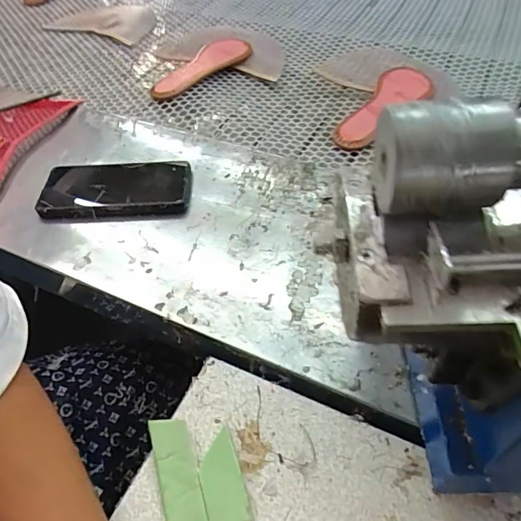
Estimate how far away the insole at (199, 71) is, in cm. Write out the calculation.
Edges: (150, 95), (249, 43)
Real span across the line of sight ≈ 18.5 cm
Apparent span = √((249 - 150)² + (95 - 43)²) = 112 px
Focal length ≈ 440 px
Distance = focal length × real span / apparent span = 440 × 18.5 / 112 = 72.7 cm
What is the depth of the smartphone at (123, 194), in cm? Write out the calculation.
Edges: (40, 194), (192, 187)
Real span across the line of sight ≈ 17.2 cm
Apparent span = √((192 - 40)² + (194 - 187)²) = 152 px
Distance = focal length × real span / apparent span = 440 × 17.2 / 152 = 49.8 cm
